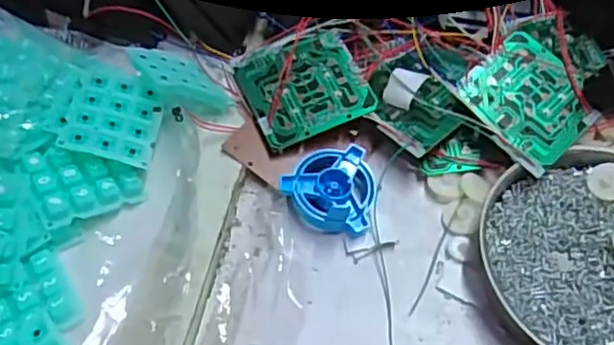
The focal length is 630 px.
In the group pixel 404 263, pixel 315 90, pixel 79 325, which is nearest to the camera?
pixel 79 325

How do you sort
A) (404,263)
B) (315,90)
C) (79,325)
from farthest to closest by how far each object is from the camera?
(315,90), (404,263), (79,325)

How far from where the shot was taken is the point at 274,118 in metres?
0.389

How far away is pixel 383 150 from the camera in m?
0.395

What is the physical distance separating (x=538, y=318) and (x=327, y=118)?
0.541 feet

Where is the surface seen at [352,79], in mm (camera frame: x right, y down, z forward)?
(28, -59, 400)

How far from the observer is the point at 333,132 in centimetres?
39.6

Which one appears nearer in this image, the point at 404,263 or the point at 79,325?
the point at 79,325

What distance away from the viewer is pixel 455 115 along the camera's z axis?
1.241 ft

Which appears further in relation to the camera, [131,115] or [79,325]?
[131,115]

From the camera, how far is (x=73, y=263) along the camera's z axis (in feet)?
1.104

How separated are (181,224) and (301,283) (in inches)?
2.94

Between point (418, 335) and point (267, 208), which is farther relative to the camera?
point (267, 208)

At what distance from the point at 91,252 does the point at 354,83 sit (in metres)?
0.185

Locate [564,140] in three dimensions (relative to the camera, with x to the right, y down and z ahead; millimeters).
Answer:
(150, -18, 368)

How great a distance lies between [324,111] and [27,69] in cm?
18.0

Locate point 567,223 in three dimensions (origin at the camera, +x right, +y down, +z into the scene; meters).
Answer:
(0.149, 0.029, 0.362)

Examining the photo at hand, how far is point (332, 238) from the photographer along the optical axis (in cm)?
36.1

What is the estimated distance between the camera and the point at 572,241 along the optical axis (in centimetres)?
35.7

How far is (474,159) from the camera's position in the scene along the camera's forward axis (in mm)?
382

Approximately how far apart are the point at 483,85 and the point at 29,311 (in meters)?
0.283

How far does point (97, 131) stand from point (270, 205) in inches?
4.20

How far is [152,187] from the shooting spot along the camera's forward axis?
36.4cm
